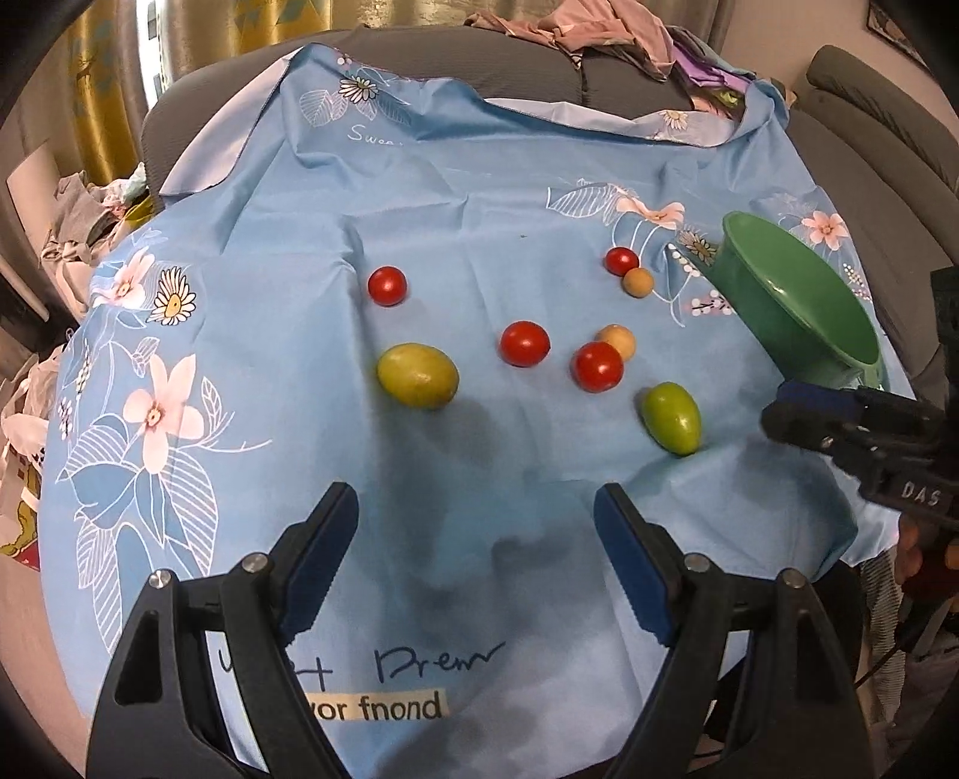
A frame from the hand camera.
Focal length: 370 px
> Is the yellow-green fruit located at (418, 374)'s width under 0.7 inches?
No
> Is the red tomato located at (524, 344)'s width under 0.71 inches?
No
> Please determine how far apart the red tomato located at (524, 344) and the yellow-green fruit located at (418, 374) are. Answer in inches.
2.7
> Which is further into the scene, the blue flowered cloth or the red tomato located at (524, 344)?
red tomato
